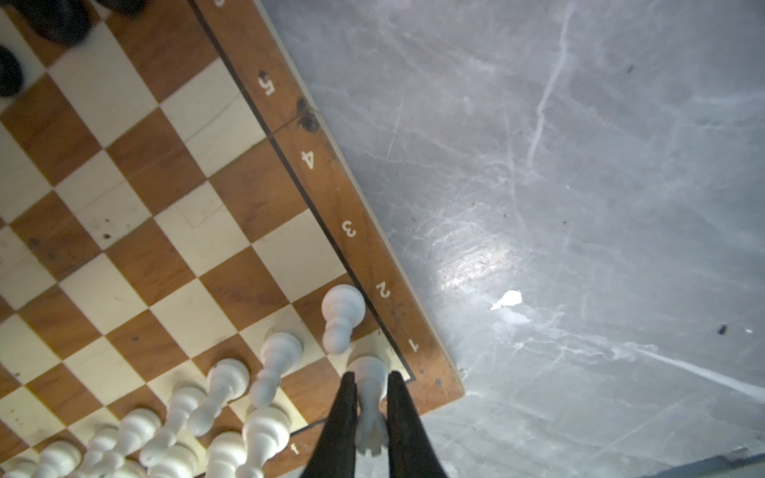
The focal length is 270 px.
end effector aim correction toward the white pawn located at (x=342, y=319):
left by 0.9cm, up by 2.5cm
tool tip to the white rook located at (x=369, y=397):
0.8cm
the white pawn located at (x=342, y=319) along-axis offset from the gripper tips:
0.6cm
